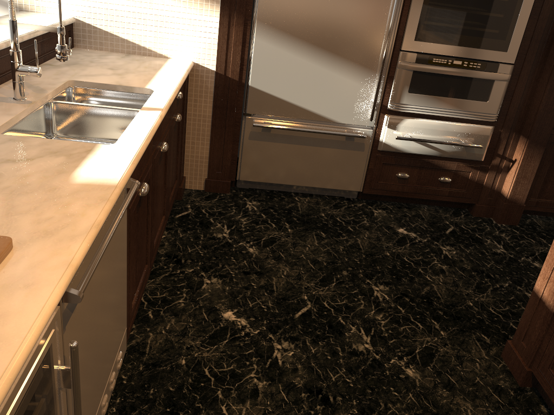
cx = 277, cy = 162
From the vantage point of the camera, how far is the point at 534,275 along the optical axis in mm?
2914

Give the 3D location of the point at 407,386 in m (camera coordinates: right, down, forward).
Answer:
(0.55, 0.94, 2.01)

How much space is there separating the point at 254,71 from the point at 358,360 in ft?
5.99

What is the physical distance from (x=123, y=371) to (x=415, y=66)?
7.84 feet

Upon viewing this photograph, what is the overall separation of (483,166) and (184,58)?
221 centimetres

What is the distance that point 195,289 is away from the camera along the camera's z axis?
2.40 metres

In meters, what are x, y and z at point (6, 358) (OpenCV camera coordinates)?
(-0.45, 0.33, 0.80)

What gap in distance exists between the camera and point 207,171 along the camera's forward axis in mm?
3343

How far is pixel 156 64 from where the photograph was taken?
284cm

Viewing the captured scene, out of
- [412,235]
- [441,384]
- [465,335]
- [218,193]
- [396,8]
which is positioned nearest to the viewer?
[441,384]

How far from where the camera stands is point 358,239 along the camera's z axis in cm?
304

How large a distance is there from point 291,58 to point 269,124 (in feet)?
1.51

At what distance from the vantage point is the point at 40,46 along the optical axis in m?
2.51

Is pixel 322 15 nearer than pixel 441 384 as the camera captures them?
No

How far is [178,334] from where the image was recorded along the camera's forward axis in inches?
83.2

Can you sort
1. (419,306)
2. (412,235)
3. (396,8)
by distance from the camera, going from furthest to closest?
(412,235) → (396,8) → (419,306)

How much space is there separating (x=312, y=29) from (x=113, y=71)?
1.22 meters

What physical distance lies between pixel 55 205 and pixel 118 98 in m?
1.21

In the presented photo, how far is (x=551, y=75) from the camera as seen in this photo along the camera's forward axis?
121 inches

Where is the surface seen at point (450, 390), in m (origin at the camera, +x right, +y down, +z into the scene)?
(0.73, 0.97, 2.02)

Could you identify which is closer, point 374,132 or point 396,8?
point 396,8

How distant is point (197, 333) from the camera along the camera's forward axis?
213 cm

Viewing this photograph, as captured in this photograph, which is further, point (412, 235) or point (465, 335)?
point (412, 235)
